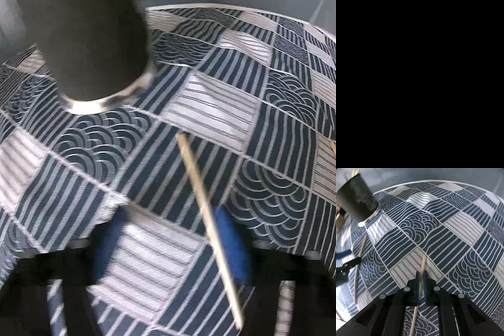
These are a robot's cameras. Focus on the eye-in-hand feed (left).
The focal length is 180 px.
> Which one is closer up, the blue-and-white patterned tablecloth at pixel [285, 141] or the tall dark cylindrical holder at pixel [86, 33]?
the tall dark cylindrical holder
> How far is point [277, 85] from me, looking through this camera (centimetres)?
17.4 cm
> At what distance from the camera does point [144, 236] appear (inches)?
4.7 in
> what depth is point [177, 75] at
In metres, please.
0.175 m
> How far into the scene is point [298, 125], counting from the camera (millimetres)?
153 mm
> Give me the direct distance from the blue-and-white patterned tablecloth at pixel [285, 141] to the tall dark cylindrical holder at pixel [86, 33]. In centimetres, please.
18.6 cm
